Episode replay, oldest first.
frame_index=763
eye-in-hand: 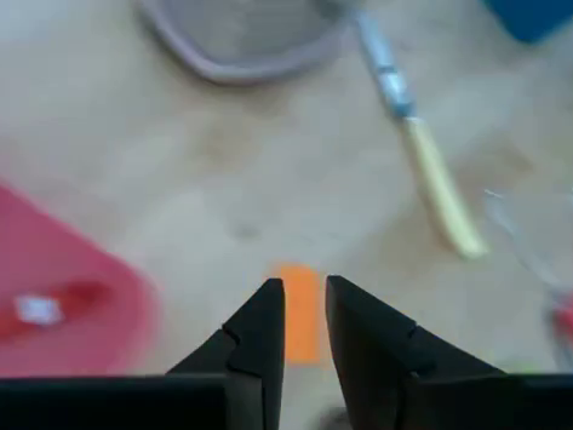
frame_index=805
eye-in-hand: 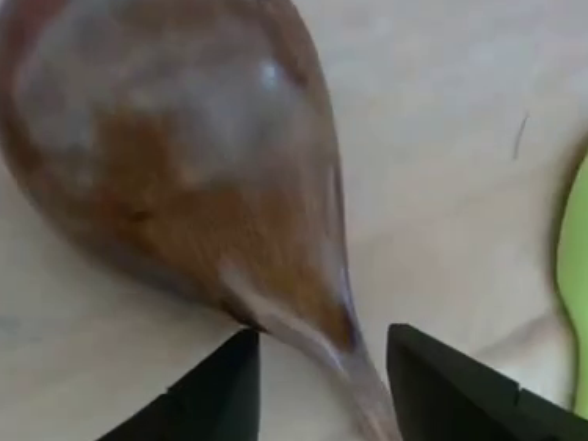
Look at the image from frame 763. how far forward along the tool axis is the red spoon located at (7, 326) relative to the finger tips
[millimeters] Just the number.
76
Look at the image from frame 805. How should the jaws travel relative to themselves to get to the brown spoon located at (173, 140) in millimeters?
29 to the left / 43 up / 1 forward
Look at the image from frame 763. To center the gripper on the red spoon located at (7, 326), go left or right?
left
